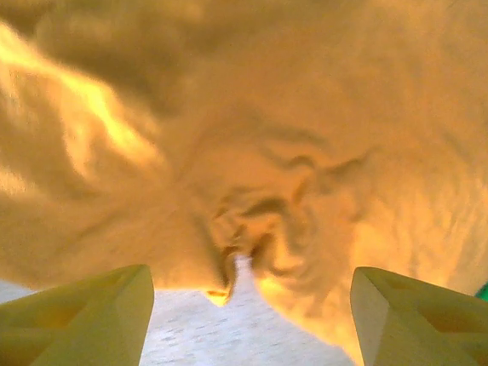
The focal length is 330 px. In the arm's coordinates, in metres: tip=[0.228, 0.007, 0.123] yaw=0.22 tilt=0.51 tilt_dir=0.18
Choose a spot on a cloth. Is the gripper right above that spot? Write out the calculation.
Cloth: at (302, 115)
Spot straight below the gripper: (151, 139)
Offset right in the image ≈ 0.100 m
Offset up in the image ≈ -0.004 m
Image right, in the arm's axes = (cos(yaw), sin(yaw)) = (cos(0.22), sin(0.22)) = (0.976, 0.218)
Image up, in the arm's axes = (-sin(yaw), cos(yaw)) = (-0.218, 0.976)
Move = offset right × image right + offset up × image up = 0.100 × (0.976, 0.218) + (-0.004) × (-0.218, 0.976) = (0.098, 0.018) m
Goal = tip + move = (0.228, 0.007) + (0.098, 0.018) = (0.326, 0.025) m
Length of the move = √(0.098² + 0.018²) = 0.100 m
Lined up (within 0.02 m)? 0.100 ≥ 0.02, so no
